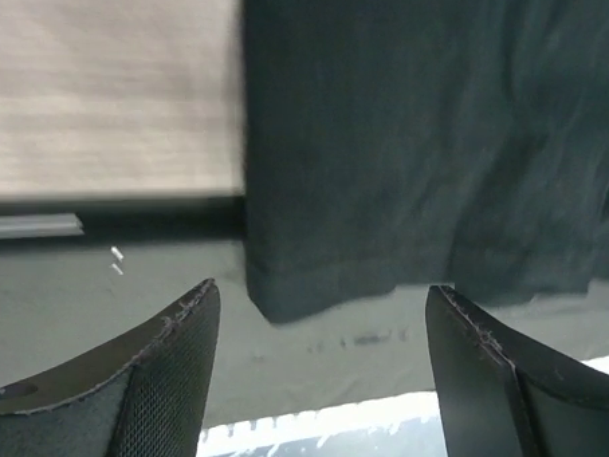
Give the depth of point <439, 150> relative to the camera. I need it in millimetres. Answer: Maybe 191 millimetres.
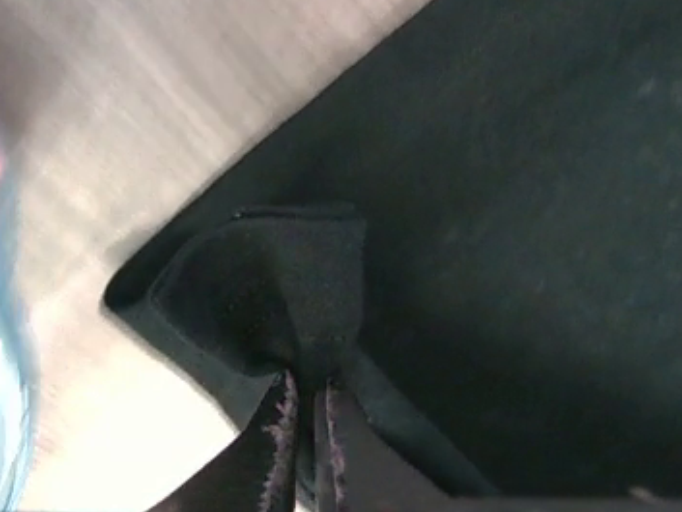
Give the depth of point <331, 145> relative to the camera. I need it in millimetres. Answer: Maybe 176 millimetres.
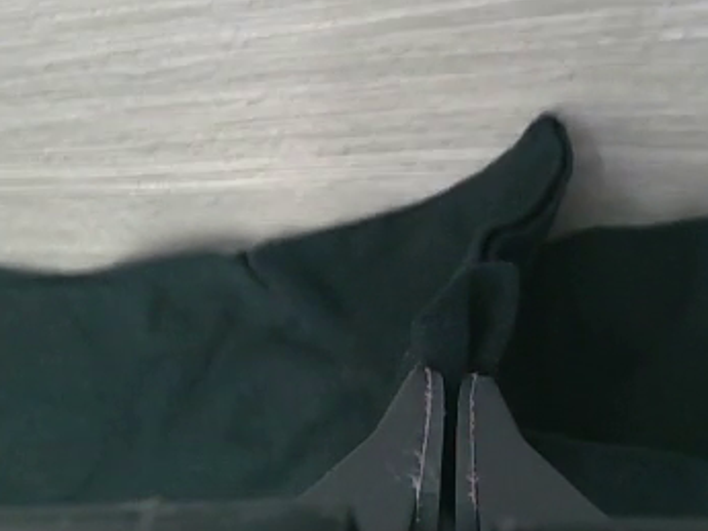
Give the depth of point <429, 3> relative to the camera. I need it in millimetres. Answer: Maybe 245 millimetres.
